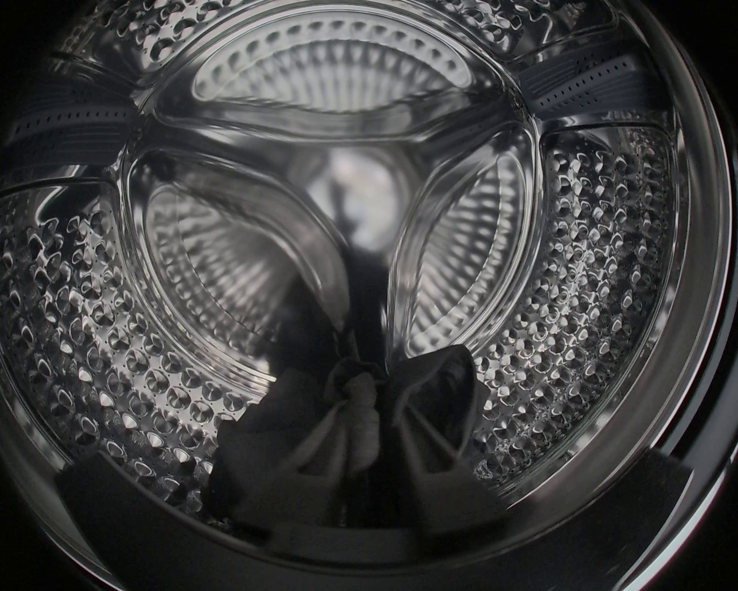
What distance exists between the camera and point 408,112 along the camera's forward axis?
12.8 centimetres

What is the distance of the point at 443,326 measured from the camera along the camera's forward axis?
0.248 m

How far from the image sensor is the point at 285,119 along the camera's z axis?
0.382 feet

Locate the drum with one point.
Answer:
[600, 253]
